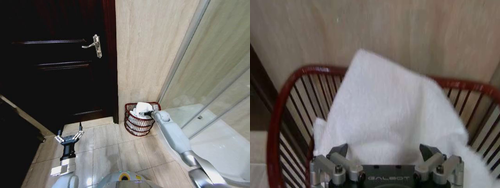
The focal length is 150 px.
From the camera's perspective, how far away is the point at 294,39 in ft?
0.980

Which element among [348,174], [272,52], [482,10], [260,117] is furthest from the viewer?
[260,117]

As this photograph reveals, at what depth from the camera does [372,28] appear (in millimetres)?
282

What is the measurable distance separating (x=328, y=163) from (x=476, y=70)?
0.337 m

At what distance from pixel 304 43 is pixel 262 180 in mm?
546

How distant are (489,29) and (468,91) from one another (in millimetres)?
91

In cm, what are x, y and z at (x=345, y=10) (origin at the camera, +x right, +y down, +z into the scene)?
(-5.2, -10.9, 26.5)

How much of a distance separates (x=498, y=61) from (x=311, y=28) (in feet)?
1.223

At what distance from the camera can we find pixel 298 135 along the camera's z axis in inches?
18.57

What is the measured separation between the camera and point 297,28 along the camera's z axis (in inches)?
11.27

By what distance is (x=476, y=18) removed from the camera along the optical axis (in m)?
0.267

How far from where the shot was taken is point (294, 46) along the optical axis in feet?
1.009

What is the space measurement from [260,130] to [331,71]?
2.003 ft

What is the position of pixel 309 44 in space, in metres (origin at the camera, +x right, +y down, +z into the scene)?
(-0.132, -0.074, 0.304)

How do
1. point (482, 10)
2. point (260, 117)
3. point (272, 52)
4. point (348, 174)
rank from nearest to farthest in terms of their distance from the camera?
point (348, 174) → point (482, 10) → point (272, 52) → point (260, 117)

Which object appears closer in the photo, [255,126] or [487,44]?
[487,44]

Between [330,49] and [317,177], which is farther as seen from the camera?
[330,49]

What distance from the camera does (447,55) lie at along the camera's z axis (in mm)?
309

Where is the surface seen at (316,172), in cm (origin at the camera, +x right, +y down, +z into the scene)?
(-5.7, 5.8, 14.7)

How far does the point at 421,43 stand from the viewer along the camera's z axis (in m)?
0.297

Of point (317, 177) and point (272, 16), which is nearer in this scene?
point (317, 177)

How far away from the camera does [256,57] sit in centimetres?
32.3

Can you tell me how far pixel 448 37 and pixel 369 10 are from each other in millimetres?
154
